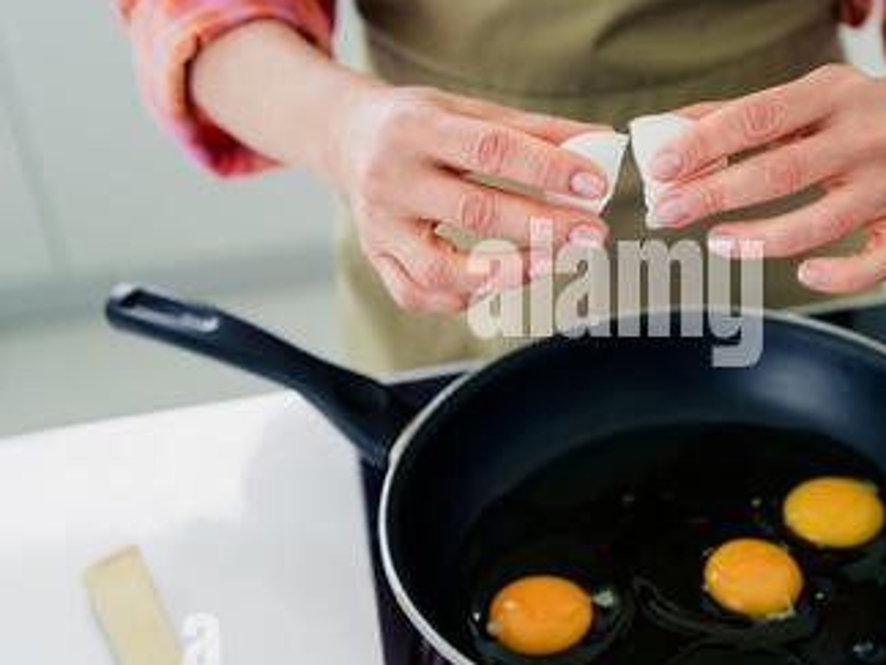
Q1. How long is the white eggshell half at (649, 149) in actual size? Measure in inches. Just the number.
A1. 1.7

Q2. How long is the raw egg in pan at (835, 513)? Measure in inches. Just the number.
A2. 1.6

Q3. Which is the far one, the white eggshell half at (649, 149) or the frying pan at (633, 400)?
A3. frying pan

